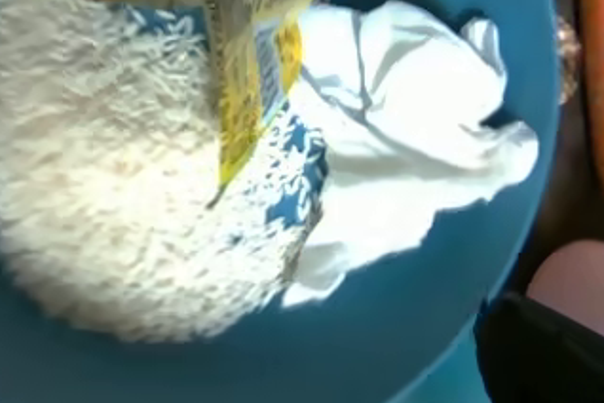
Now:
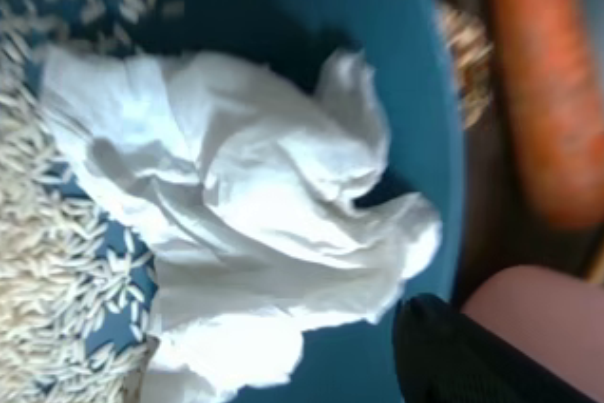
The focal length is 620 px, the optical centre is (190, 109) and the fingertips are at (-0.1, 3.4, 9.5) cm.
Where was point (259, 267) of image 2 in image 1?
[403, 164]
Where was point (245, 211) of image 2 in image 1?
[402, 119]
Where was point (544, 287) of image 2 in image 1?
out of view
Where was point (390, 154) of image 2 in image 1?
[506, 96]
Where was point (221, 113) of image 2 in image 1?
[398, 41]
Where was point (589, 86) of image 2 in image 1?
out of view
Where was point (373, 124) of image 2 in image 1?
[498, 64]
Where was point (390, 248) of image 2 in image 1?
[502, 152]
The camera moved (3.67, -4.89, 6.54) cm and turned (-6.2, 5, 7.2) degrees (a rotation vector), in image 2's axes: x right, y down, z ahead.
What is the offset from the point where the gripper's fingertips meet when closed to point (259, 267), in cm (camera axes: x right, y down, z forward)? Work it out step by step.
In image 1: (403, 164)
Lens distortion: small
With the camera's turn undone = (403, 164) rotated by (6.2, -5, -7.2) degrees = (345, 73)
Shift in y = 73 − 267 = -194 px
Pixels from centre = 73 − 109 = -36 px
Depth = (focal length × move down − pixels from centre × move ahead) ÷ shift = (620 × (-4.89) − (-36) × 6.54) ÷ (-194) = (-3031.8 − (-235.44)) ÷ (-194) = -2796.36 ÷ (-194) = 14.4 cm
Right of the camera = (x − centre x) × depth ÷ focal length = (259 − 190) × 14.4 ÷ 620 = 1.6 cm
Down from the camera = (y − centre y) × depth ÷ focal length = (267 − 109) × 14.4 ÷ 620 = 3.7 cm
Offset = (right, down, depth) − fingertips = (1.6, 3.7, 14.4) − (-0.1, 3.4, 9.5) = (1.7, 0.3, 4.9) cm
Would the fingertips close on that exact spot? no
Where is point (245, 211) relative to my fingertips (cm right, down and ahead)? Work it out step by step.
In image 1: (402, 119)
Lens distortion: small
With the camera's turn undone = (402, 119) rotated by (6.2, -5, -7.2) degrees = (340, 30)
Shift in y = 30 − 211 = -181 px
Pixels from centre = 30 − 109 = -79 px
Depth = (focal length × move down − pixels from centre × move ahead) ÷ shift = (620 × (-4.89) − (-79) × 6.54) ÷ (-181) = (-3031.8 − (-516.66)) ÷ (-181) = -2515.14 ÷ (-181) = 13.9 cm
Right of the camera = (x − centre x) × depth ÷ focal length = (245 − 190) × 13.9 ÷ 620 = 1.2 cm
Down from the camera = (y − centre y) × depth ÷ focal length = (211 − 109) × 13.9 ÷ 620 = 2.3 cm
Offset = (right, down, depth) − fingertips = (1.2, 2.3, 13.9) − (-0.1, 3.4, 9.5) = (1.3, -1.1, 4.4) cm
Would the fingertips close on that exact spot? no
